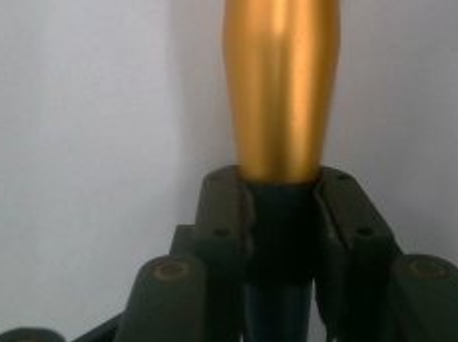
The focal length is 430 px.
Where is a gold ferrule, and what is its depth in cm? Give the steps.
Pixel: (283, 14)
Endpoints: (226, 61), (335, 61)
Apparent size = 335 − 226 = 109 px
Actual size ≈ 2.1 cm
Depth = focal length × actual size ÷ apparent size = 430 × 2.1 ÷ 109 = 8.3 cm
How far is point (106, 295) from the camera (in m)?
0.112
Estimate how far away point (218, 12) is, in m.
0.106
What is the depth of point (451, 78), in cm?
11.3
